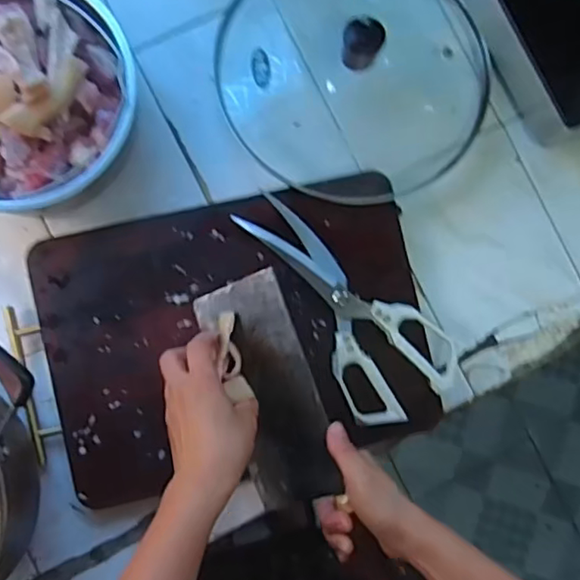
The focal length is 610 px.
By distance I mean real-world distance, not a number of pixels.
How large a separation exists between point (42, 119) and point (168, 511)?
0.34 m

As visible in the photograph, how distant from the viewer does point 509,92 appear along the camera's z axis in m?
0.62

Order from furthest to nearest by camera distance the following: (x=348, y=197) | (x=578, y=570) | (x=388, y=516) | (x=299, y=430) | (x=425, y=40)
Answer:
(x=578, y=570) > (x=425, y=40) > (x=348, y=197) > (x=299, y=430) > (x=388, y=516)

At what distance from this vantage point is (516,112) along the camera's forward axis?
2.038ft

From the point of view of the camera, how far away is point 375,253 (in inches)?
22.12

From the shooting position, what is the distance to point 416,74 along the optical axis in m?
0.65

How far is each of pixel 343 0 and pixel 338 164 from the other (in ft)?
0.57

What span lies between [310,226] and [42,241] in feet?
0.84

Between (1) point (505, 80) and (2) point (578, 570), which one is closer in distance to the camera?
(1) point (505, 80)

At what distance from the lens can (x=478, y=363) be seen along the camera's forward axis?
597 mm

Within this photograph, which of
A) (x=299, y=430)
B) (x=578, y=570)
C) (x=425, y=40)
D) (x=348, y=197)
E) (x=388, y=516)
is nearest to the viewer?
(x=388, y=516)

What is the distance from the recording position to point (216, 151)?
23.21 inches

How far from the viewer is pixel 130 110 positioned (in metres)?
0.53

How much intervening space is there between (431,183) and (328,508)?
0.32m

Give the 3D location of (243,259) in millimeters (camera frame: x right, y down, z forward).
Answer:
(-44, -28, 566)

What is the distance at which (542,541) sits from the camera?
4.136 ft

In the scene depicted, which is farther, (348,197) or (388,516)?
(348,197)

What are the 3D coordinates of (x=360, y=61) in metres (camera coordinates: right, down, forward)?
(0.065, -0.208, 0.572)

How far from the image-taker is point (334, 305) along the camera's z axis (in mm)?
558

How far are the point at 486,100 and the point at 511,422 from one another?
881mm

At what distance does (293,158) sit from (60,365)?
11.68 inches

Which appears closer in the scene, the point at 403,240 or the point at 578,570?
the point at 403,240

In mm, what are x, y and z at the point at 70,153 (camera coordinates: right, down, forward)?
(-198, -123, 551)
